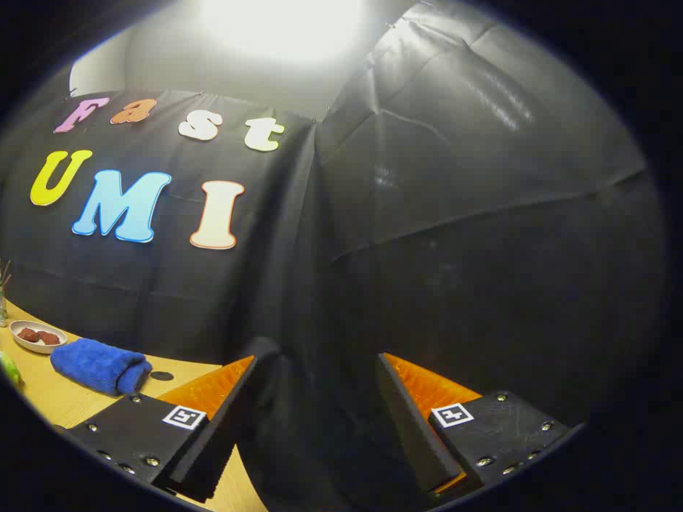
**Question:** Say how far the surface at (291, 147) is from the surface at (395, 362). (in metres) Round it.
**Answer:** 1.20

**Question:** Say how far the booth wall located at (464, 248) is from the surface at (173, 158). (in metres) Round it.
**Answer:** 1.03

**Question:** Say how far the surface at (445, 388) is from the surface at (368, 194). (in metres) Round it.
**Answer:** 0.53

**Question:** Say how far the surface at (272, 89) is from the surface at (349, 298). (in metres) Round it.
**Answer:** 1.58

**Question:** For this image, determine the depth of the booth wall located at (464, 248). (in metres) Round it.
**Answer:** 0.31

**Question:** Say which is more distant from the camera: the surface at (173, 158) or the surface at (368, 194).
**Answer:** surface at (173, 158)

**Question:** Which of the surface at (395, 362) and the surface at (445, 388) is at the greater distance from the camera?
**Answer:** surface at (395, 362)

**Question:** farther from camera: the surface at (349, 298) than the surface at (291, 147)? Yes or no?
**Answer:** no

